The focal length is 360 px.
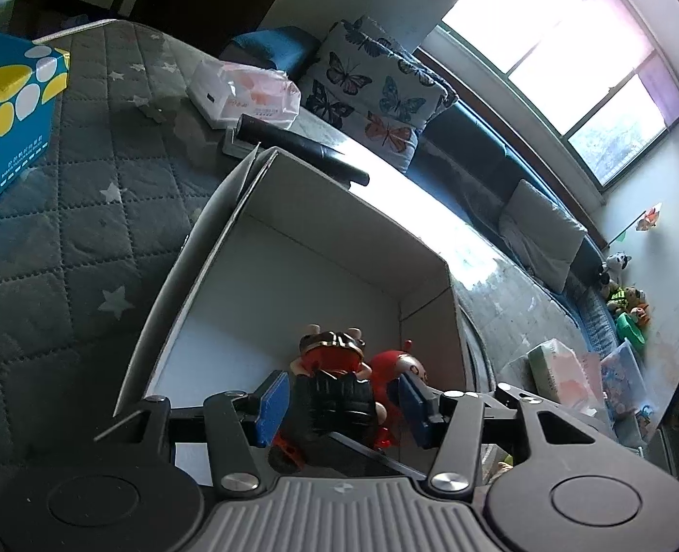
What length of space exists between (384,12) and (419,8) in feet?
0.622

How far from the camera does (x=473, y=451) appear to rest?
6.7 cm

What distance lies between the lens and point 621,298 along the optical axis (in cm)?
191.7

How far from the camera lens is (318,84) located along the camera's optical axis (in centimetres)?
140.7

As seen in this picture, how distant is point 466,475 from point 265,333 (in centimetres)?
20.2

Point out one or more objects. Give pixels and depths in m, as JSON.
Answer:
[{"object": "open white cardboard box", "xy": [324, 223], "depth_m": 0.310}]

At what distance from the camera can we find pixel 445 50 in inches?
80.19

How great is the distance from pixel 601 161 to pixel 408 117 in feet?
7.257

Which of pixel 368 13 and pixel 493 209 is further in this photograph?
pixel 493 209

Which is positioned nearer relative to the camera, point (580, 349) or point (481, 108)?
point (580, 349)

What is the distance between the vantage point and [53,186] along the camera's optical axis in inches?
8.18

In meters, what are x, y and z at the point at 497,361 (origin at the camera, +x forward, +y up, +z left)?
(0.421, -0.108, -0.202)

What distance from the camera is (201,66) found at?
345mm

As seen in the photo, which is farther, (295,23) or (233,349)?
(295,23)

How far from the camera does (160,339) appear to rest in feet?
0.439

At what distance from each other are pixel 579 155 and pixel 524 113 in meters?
0.697

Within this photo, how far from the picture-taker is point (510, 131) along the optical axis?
6.817ft

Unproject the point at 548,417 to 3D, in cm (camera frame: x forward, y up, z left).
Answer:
(7.8, -3.7, -5.5)
